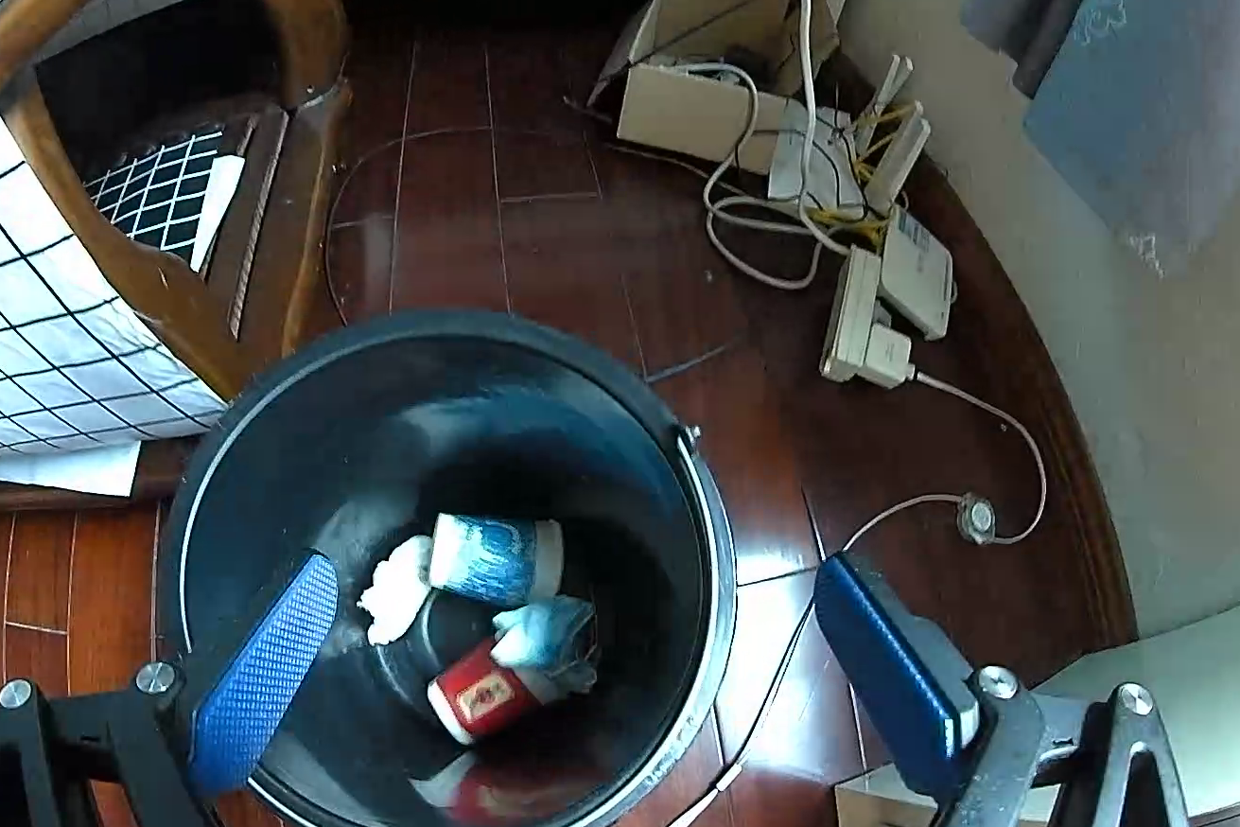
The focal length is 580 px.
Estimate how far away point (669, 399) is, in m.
0.515
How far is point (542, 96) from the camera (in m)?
0.723
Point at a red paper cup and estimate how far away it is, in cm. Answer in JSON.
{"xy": [484, 701], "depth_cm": 32.8}
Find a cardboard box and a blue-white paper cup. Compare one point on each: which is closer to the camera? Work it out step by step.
Cardboard box: at (705, 50), depth ~ 75.1 cm
Blue-white paper cup: at (495, 555), depth ~ 36.1 cm
Compare the depths: 36.1 < 75.1
Answer: blue-white paper cup
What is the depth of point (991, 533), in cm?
44.6
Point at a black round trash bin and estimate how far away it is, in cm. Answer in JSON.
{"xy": [717, 542], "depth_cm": 21.4}
